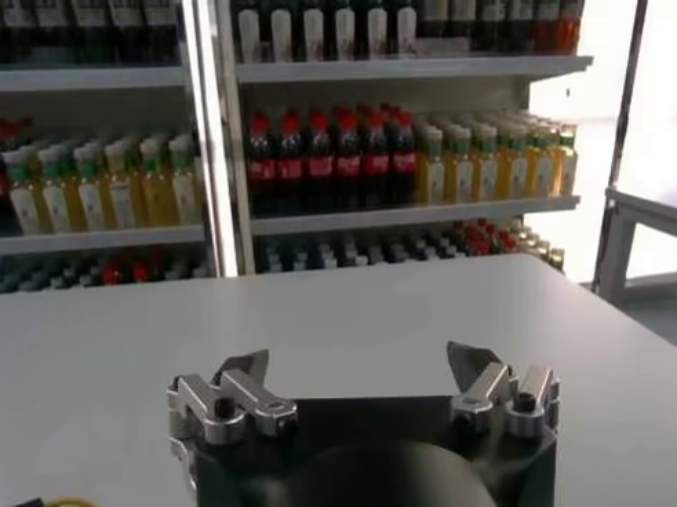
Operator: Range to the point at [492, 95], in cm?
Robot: approx. 147 centimeters
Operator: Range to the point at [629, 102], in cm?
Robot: approx. 105 centimeters
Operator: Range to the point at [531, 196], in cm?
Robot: approx. 121 centimeters
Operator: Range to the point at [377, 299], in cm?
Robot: approx. 53 centimeters
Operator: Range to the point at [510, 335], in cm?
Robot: approx. 45 centimeters
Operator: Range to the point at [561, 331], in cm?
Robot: approx. 45 centimeters
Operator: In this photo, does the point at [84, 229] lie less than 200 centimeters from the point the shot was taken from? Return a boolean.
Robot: true
